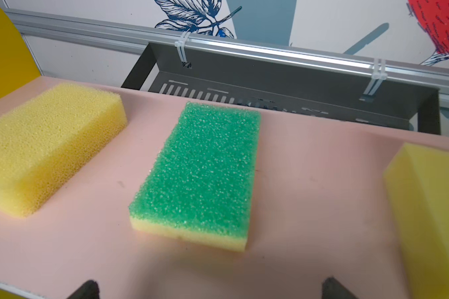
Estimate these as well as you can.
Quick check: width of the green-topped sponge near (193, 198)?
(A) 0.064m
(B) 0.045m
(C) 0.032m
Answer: A
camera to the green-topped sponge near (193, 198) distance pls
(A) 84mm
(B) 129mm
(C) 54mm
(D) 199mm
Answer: B
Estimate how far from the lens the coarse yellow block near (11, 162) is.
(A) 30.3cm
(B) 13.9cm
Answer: B
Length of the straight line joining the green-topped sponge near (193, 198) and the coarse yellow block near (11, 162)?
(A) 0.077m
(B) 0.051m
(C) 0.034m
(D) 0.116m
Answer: D
